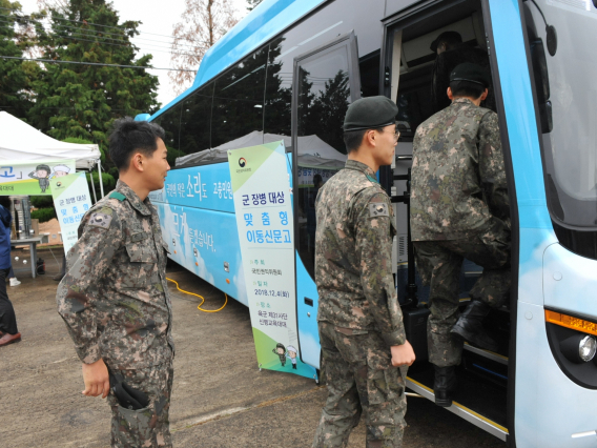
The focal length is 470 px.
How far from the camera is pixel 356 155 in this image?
225 cm

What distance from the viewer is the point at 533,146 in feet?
7.28

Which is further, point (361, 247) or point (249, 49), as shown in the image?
point (249, 49)

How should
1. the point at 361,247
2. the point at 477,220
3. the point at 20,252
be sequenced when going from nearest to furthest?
1. the point at 361,247
2. the point at 477,220
3. the point at 20,252

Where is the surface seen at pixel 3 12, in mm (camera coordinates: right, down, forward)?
(-14871, -10684, 23434)

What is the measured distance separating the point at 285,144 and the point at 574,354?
9.59 ft

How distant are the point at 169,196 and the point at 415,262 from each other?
21.8 ft

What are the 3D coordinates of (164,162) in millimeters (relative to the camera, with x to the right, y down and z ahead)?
(-657, -301, 2278)

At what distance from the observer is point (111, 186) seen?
18.6 metres

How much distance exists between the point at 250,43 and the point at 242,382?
11.9 ft

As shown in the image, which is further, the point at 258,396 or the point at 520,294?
the point at 258,396

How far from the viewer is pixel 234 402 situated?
3.96 m

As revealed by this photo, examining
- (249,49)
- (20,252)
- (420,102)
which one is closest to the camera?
(420,102)

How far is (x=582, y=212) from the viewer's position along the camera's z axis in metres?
2.16

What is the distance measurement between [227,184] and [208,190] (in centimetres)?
80

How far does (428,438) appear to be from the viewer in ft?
10.5

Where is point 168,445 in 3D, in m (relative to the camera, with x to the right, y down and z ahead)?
(-0.62, 1.05, 2.21)

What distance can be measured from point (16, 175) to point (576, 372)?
10296 millimetres

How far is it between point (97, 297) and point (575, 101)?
240cm

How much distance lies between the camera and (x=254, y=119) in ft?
16.8

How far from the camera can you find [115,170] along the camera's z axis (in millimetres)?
20075

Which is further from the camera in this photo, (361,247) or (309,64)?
(309,64)

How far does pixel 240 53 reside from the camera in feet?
18.2
